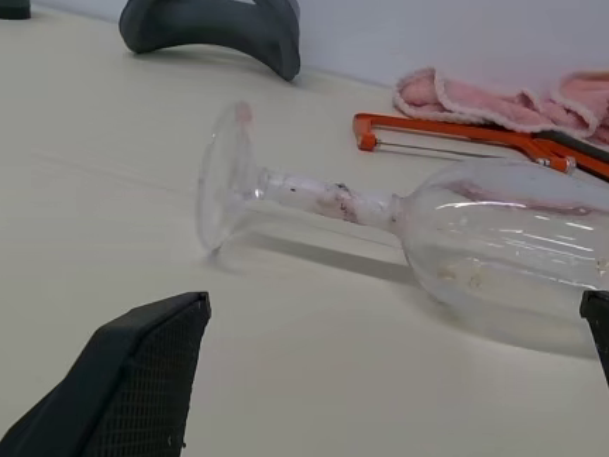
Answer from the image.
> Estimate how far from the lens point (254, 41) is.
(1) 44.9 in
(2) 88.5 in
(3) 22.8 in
(3)
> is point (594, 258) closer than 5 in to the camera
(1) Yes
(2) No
(2)
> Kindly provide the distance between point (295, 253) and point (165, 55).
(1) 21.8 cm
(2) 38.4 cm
(2)
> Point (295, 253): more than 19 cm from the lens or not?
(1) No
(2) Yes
(2)
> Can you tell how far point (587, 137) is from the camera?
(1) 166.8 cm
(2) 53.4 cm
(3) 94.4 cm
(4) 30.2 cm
(2)
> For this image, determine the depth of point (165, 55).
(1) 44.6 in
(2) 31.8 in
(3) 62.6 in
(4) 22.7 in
(4)
